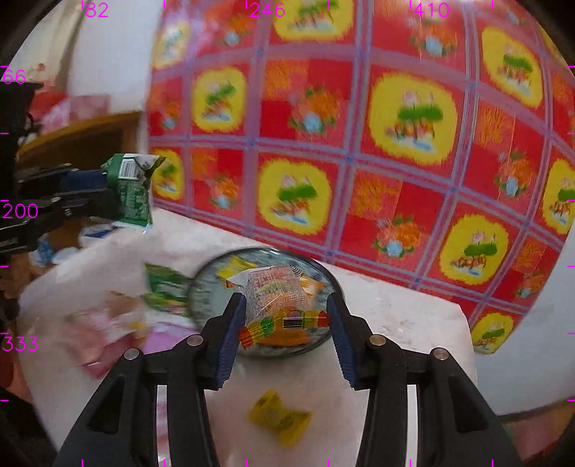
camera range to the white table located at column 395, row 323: 22.1cm
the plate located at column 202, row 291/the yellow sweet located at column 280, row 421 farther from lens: the plate
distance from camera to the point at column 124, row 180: 11.2cm
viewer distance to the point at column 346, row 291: 26.9cm
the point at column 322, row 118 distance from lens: 25.0cm
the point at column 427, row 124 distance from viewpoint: 19.9cm
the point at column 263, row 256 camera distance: 30.0cm
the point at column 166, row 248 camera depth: 30.6cm
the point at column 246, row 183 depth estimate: 33.6cm
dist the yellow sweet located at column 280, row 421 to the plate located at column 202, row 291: 16.1cm
